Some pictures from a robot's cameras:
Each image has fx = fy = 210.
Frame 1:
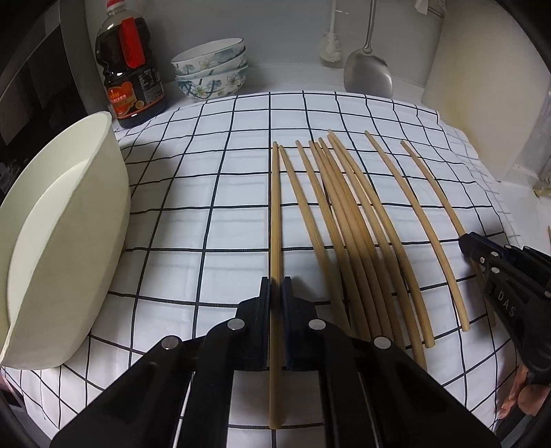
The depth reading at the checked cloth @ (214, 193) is 17 cm.
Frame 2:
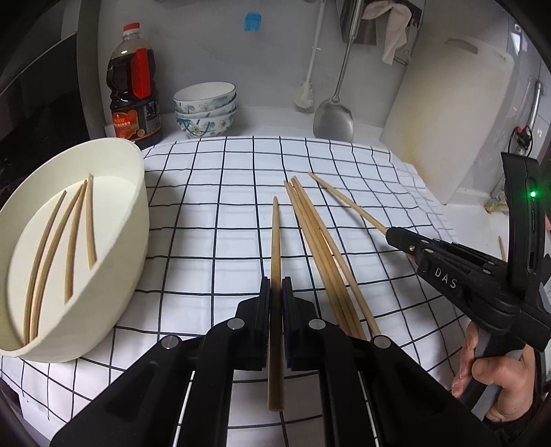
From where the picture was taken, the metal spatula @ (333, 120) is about 37 cm away.
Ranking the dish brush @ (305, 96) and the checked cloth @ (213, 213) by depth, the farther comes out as the dish brush.
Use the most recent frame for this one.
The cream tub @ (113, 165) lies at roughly 21 cm from the camera.
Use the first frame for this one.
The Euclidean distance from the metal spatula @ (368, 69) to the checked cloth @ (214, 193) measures 31 cm.
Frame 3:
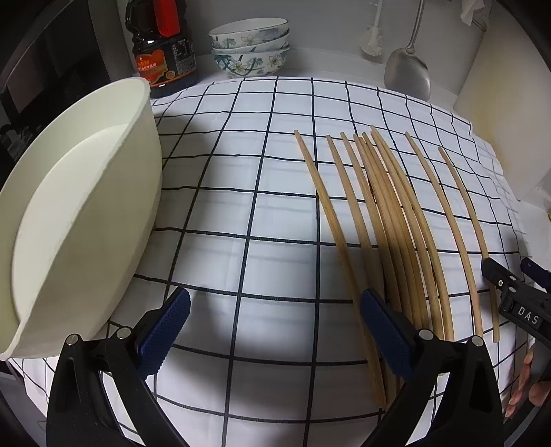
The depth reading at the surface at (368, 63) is 29 cm.
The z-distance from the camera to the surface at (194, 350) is 10 cm.
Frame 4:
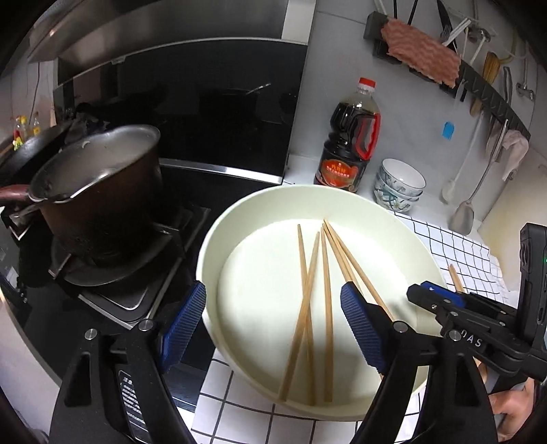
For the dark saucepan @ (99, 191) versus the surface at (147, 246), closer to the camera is the dark saucepan @ (99, 191).
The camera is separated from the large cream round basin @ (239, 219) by 25 cm.
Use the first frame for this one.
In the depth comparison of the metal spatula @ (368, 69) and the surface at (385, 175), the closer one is the surface at (385, 175).
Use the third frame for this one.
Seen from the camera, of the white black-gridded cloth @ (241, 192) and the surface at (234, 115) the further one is the surface at (234, 115).
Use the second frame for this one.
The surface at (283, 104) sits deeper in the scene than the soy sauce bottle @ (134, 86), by 18 cm.
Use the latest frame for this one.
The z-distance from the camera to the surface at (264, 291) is 23 cm.
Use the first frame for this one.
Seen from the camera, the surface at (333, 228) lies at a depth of 15 cm.
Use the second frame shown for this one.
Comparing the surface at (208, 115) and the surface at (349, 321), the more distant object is the surface at (208, 115).
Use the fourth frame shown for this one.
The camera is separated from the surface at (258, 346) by 18 cm.
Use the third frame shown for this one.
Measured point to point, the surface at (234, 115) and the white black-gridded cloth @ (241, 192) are 12 cm apart.
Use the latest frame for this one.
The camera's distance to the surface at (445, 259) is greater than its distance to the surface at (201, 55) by 6 cm.
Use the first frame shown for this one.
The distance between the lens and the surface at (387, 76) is 25 cm.
